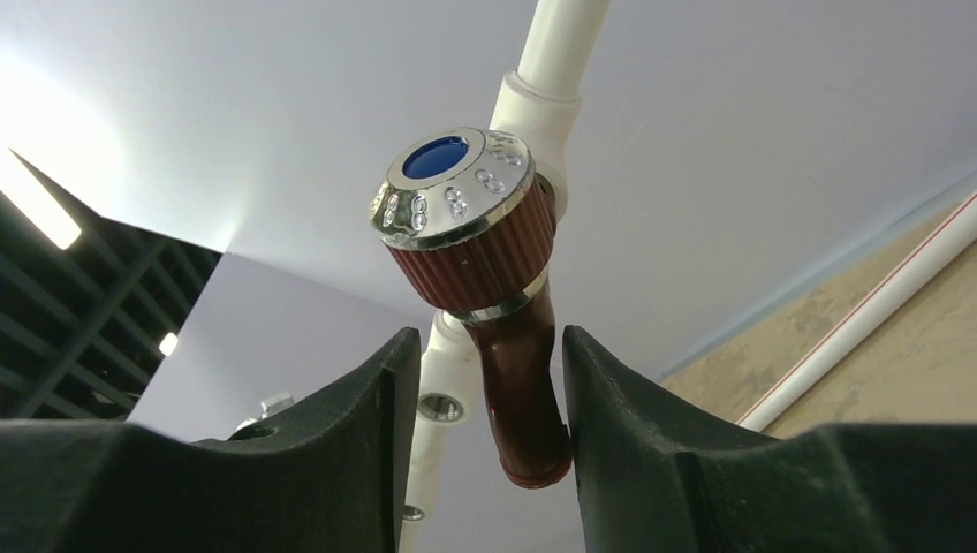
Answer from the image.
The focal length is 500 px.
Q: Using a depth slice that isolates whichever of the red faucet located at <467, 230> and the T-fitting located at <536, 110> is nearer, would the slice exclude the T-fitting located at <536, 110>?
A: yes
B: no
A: A
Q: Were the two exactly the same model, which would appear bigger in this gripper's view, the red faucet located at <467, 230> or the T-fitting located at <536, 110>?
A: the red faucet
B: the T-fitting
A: A
